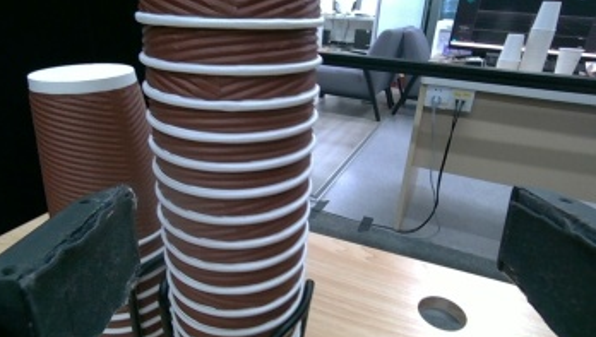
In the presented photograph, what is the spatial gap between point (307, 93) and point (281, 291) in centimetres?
11.1

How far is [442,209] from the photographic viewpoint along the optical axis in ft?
6.444

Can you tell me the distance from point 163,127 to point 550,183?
161.2 cm

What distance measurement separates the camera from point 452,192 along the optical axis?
215.2cm

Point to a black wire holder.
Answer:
[285,332]

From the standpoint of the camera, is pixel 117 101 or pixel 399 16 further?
pixel 399 16

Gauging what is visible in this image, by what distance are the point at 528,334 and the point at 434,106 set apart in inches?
47.56

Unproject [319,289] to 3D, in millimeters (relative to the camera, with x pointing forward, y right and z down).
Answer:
(419, 24, 138)

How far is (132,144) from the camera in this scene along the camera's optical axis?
233 mm

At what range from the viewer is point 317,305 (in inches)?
15.62

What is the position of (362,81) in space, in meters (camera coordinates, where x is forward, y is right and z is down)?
(3.271, 0.556, -0.758)

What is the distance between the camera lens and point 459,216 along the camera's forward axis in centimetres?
190.1

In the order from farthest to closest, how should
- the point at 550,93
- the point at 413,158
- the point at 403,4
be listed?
the point at 403,4 > the point at 413,158 > the point at 550,93

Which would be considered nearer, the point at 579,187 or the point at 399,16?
the point at 579,187

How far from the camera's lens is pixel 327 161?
8.141 feet

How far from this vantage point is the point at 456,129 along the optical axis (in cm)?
147.7

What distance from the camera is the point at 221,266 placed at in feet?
0.614

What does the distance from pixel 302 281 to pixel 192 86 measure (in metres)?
0.135
